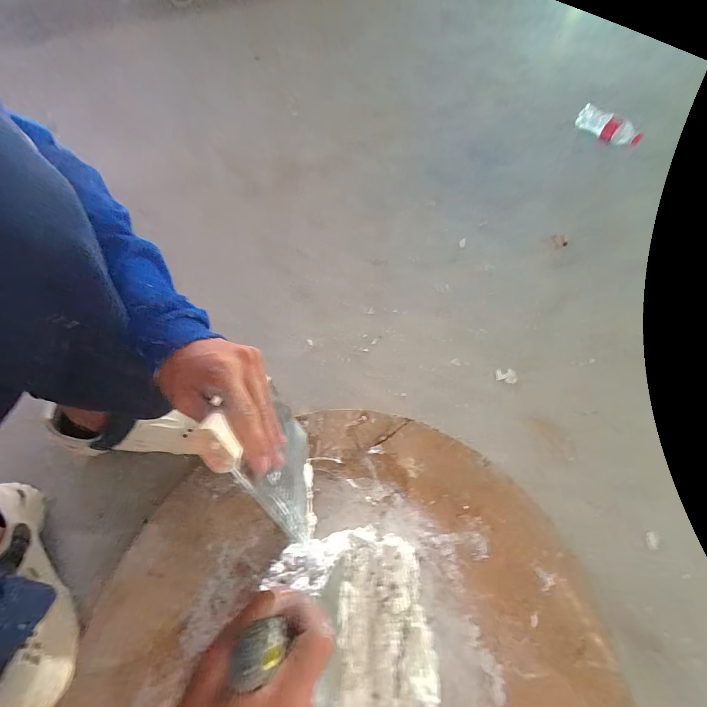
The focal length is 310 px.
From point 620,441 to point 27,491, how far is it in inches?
34.79

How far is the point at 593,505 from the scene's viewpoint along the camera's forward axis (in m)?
0.439

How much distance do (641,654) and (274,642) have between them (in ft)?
1.495

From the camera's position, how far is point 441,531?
0.402 metres

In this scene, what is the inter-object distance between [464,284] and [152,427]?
2.002 ft

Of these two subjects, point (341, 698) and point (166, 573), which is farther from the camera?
point (166, 573)

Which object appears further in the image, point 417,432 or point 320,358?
point 320,358

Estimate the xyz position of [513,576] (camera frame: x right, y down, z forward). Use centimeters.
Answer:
(19.8, 27.6, 37.8)

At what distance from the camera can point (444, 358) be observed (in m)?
0.559

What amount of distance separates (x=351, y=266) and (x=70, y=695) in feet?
2.366

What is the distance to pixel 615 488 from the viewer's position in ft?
1.491

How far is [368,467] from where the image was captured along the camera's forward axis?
1.447 feet

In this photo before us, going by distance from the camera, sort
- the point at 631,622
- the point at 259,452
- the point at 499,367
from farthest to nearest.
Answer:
the point at 499,367, the point at 631,622, the point at 259,452

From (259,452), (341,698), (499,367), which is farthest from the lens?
(499,367)

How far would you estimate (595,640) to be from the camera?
0.348 metres

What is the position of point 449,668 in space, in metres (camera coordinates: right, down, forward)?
(0.105, 0.346, 0.335)

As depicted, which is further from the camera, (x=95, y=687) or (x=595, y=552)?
(x=595, y=552)

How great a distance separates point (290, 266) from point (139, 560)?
1.781 feet

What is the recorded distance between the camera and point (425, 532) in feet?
1.316

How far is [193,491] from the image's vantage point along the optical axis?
42.8 cm

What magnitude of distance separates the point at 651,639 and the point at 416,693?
0.303 metres

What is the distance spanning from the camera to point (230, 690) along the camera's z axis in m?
0.175

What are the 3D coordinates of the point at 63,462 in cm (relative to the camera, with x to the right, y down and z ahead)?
(-43.1, 16.3, 45.3)
